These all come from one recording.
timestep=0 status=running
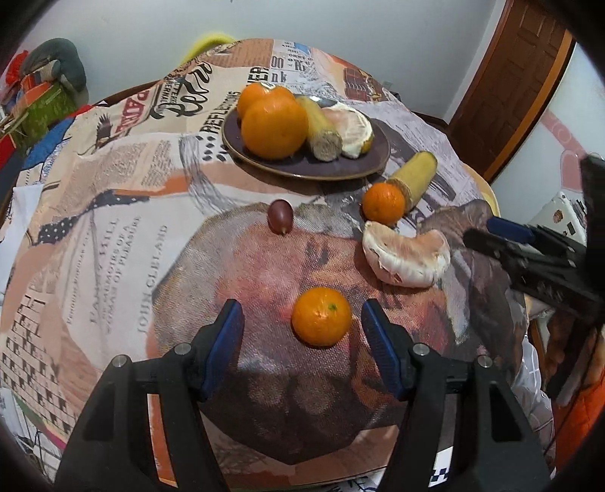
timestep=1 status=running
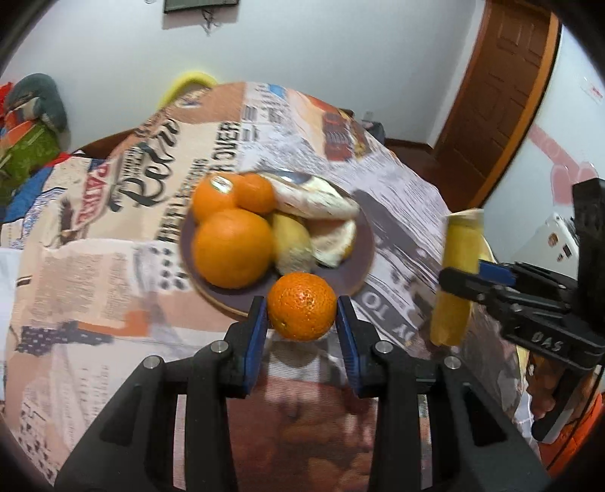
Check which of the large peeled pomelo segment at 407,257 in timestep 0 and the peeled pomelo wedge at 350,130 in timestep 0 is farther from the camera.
The peeled pomelo wedge is more distant.
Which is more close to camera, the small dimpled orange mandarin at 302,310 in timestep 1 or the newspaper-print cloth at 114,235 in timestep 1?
Going with the small dimpled orange mandarin.
